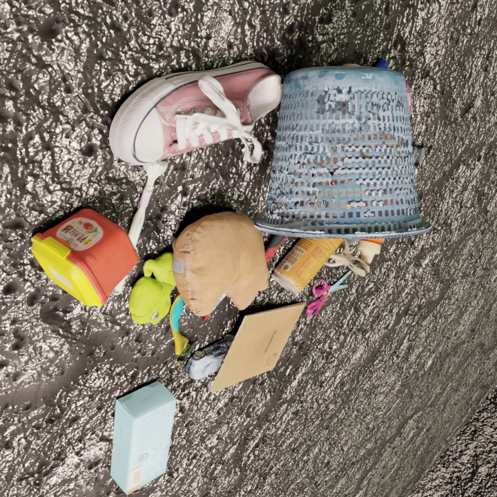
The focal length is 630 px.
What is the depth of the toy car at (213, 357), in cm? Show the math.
Edges: (185, 367), (231, 343)
Real size across the view ≈ 8.5 cm
Size in pixels = √((231 - 185)² + (367 - 343)²) = 52 px
Distance = focal length · real size / size in pixels = 630 · 8.5 / 52 = 103.0 cm
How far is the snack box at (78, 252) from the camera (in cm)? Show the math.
Edges: (34, 234), (109, 295)
Real size across the view ≈ 10.7 cm
Size in pixels = √((109 - 34)² + (295 - 234)²) = 97 px
Distance = focal length · real size / size in pixels = 630 · 10.7 / 97 = 69.5 cm
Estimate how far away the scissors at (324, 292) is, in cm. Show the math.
Edges: (305, 313), (352, 272)
Real size across the view ≈ 12.1 cm
Size in pixels = √((352 - 305)² + (313 - 272)²) = 62 px
Distance = focal length · real size / size in pixels = 630 · 12.1 / 62 = 123.0 cm
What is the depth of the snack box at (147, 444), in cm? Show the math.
Edges: (147, 384), (138, 489)
Real size across the view ≈ 16.2 cm
Size in pixels = √((147 - 138)² + (489 - 384)²) = 105 px
Distance = focal length · real size / size in pixels = 630 · 16.2 / 105 = 97.2 cm
